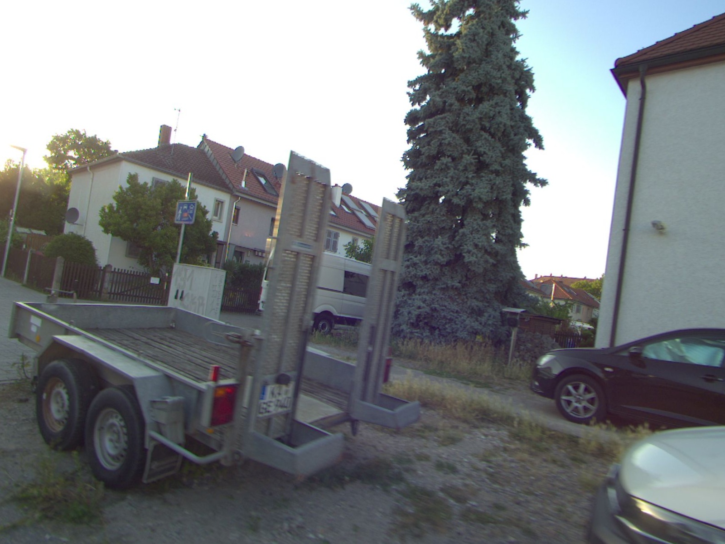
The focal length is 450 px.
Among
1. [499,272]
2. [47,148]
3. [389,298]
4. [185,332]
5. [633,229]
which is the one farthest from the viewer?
[47,148]

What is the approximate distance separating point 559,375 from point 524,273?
735cm

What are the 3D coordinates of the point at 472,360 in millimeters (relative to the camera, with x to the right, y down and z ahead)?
(2472, 1914, 9991)

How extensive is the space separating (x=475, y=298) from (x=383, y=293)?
24.6ft

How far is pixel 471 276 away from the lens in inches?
433

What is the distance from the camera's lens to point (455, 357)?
10.0 m

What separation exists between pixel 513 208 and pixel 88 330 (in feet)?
33.5

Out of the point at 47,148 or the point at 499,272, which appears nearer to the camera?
the point at 499,272

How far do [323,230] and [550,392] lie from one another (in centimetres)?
461

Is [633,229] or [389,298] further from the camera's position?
[633,229]

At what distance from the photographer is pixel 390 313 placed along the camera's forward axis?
160 inches

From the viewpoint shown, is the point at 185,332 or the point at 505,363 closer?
the point at 185,332

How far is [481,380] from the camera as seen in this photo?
8.55 meters

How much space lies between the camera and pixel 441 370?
9181mm

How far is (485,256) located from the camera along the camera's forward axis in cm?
1053

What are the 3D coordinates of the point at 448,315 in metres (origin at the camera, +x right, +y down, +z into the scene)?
(2.07, 1.00, 10.64)

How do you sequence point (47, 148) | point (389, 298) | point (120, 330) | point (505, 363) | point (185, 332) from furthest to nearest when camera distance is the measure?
point (47, 148)
point (505, 363)
point (185, 332)
point (120, 330)
point (389, 298)

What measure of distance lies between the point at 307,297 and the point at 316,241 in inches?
14.4

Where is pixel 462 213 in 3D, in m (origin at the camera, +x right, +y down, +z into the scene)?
(2.53, -1.43, 11.37)

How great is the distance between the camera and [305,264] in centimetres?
294

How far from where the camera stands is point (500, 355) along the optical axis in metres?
10.2

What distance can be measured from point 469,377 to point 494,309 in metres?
2.74

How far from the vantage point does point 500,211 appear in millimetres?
11251
